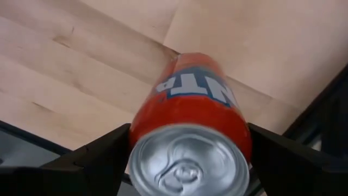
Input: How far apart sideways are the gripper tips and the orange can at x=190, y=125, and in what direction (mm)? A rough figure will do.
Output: left by 3
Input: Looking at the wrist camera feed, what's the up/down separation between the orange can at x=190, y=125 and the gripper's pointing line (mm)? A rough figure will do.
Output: up by 18
